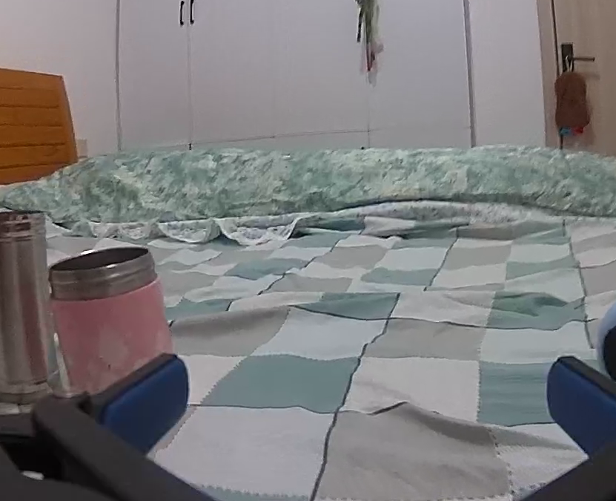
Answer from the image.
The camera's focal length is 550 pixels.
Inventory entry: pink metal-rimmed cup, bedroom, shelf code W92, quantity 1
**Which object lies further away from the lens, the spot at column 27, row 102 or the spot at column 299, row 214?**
the spot at column 27, row 102

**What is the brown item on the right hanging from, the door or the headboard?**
Door

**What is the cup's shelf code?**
The cup's shelf code is W92.

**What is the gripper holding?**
Nothing, it's empty.

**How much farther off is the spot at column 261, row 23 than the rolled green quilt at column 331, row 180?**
1.20 meters

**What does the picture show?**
An open gripper with blue-tipped jaws faces a bed with a checked cover, with metal-rimmed containers on the left and white cabinets and a door behind.

